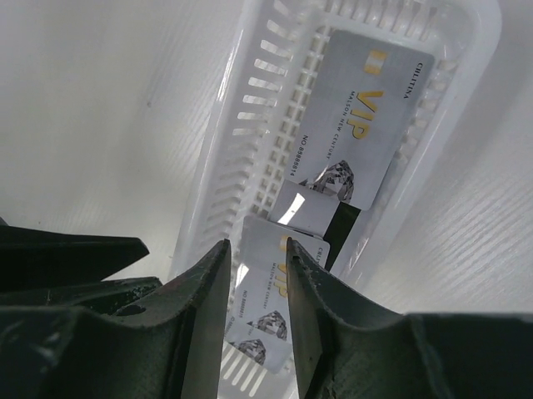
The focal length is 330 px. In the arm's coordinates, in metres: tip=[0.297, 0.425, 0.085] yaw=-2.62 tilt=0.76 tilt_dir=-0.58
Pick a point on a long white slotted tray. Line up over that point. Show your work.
Long white slotted tray: pixel (281, 36)
Going straight down, the gripper lands at: (298, 215)
Gap right in the image ≈ -0.014 m
Gap up in the image ≈ 0.105 m
Image right, in the arm's axes = (cos(yaw), sin(yaw)) = (cos(-2.62), sin(-2.62)) = (-0.867, -0.498)
Image up, in the arm's axes = (-sin(yaw), cos(yaw)) = (0.498, -0.867)
Move = gap right × image right + gap up × image up = -0.014 × (-0.867, -0.498) + 0.105 × (0.498, -0.867) = (0.064, -0.084) m
Target = tip + move = (0.297, 0.425) + (0.064, -0.084) = (0.361, 0.341) m
Distance to move = √(0.064² + (-0.084)²) = 0.106 m
Lined up before moving (within 0.02 m)? 0.106 ≥ 0.02, so no
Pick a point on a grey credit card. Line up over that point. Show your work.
Grey credit card: pixel (371, 81)
Going straight down, the gripper lands at: (298, 215)
Gap right in the image ≈ 0.038 m
Gap up in the image ≈ 0.078 m
Image right, in the arm's axes = (cos(yaw), sin(yaw)) = (cos(-2.62), sin(-2.62)) = (-0.867, -0.498)
Image up, in the arm's axes = (-sin(yaw), cos(yaw)) = (0.498, -0.867)
Move = gap right × image right + gap up × image up = 0.038 × (-0.867, -0.498) + 0.078 × (0.498, -0.867) = (0.006, -0.087) m
Target = tip + move = (0.297, 0.425) + (0.006, -0.087) = (0.303, 0.338) m
Distance to move = √(0.006² + (-0.087)²) = 0.087 m
Lined up before moving (within 0.02 m)? 0.087 ≥ 0.02, so no
